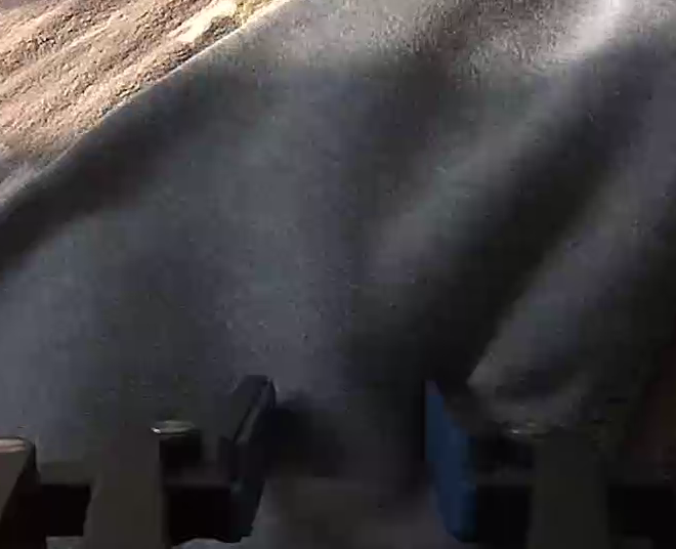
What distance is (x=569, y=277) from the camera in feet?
0.531

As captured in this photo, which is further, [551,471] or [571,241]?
[571,241]

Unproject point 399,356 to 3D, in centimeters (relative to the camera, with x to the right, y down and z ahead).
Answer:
(1.3, 1.7, 15.7)

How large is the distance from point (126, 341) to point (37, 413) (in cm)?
2.9

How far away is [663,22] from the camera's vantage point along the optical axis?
185 mm

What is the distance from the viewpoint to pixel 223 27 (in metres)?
0.308

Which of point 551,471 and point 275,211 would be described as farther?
point 275,211

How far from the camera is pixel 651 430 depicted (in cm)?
15.3

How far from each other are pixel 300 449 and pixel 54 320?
8.0cm

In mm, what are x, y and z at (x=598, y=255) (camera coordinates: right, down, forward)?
(57, -4, 162)

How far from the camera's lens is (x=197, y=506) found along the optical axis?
3.86 inches

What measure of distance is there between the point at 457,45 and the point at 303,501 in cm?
13.0

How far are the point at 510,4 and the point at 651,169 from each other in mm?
80

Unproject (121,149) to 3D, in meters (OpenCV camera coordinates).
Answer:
(-0.062, -0.035, 0.209)

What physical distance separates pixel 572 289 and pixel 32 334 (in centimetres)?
13.3

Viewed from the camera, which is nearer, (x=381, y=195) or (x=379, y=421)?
(x=379, y=421)

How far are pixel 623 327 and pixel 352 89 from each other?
95 mm

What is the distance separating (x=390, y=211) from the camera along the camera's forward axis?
0.180 m

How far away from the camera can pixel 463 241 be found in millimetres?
170

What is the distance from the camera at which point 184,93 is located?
0.214 m

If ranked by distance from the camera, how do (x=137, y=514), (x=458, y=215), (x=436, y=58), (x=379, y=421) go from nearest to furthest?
(x=137, y=514), (x=379, y=421), (x=458, y=215), (x=436, y=58)

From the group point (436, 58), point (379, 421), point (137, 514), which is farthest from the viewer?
point (436, 58)

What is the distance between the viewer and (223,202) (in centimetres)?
19.5
